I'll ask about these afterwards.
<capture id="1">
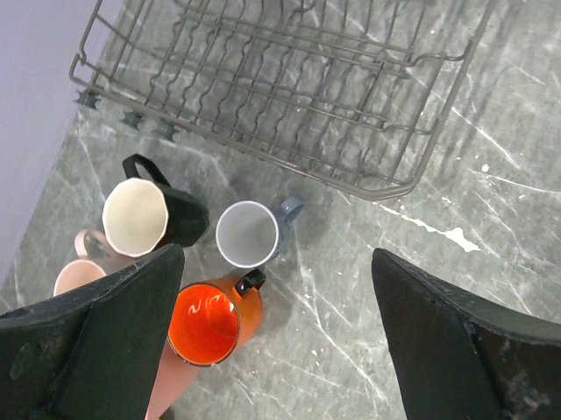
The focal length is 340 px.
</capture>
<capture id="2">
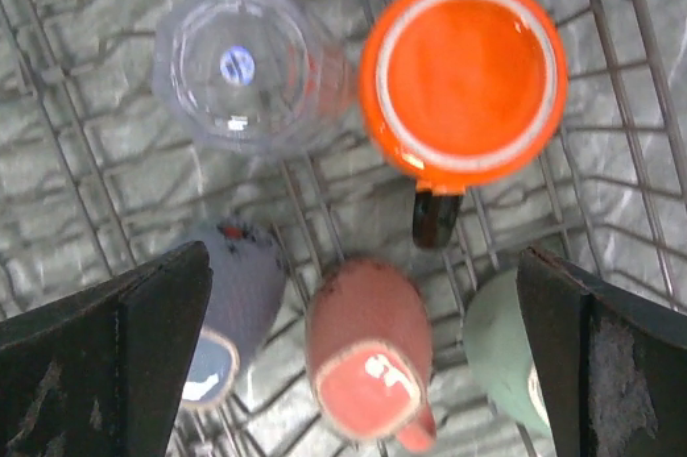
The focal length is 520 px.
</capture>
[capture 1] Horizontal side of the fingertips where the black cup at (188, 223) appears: left
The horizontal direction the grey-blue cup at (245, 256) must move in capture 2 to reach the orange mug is right.
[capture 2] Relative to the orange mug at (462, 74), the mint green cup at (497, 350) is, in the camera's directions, 2.8 centimetres to the right, 12.5 centimetres down and 6.6 centimetres forward.
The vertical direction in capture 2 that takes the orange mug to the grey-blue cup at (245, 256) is down.
